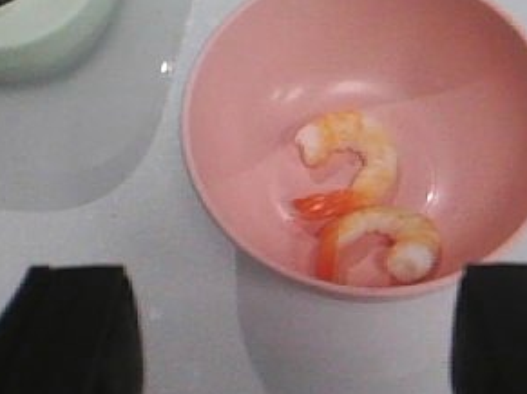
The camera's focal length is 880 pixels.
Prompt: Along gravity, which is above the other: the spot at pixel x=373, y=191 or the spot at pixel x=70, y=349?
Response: the spot at pixel x=70, y=349

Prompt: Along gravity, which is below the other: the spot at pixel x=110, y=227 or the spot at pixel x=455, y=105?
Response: the spot at pixel x=110, y=227

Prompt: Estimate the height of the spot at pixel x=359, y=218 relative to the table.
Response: approximately 0.021m

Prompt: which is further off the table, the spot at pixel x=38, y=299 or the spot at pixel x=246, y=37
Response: the spot at pixel x=38, y=299

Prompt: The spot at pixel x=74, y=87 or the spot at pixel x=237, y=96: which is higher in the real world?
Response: the spot at pixel x=237, y=96

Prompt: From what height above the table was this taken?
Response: approximately 0.337m

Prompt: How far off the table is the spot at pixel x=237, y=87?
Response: approximately 0.043m

